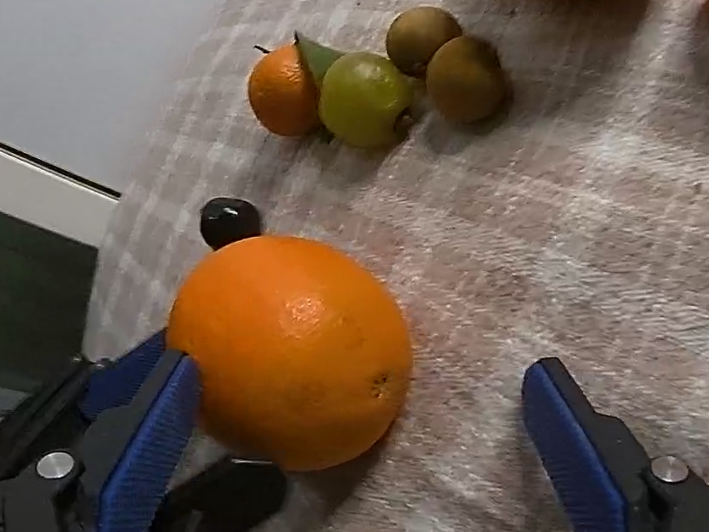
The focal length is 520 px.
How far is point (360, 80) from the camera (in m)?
0.18
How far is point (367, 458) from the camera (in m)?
0.15
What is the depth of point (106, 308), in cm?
32.3
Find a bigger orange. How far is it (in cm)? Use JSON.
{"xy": [294, 338], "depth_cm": 13.0}
